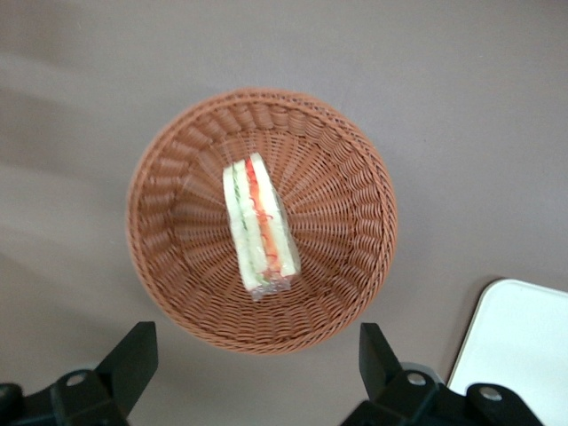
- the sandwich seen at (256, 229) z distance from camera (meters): 0.323
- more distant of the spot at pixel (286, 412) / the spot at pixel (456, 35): spot at pixel (286, 412)
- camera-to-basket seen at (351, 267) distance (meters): 0.410
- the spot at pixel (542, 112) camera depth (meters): 0.404
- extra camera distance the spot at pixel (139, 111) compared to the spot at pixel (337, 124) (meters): 0.056
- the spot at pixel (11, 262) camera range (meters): 0.434
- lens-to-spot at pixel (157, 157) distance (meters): 0.361
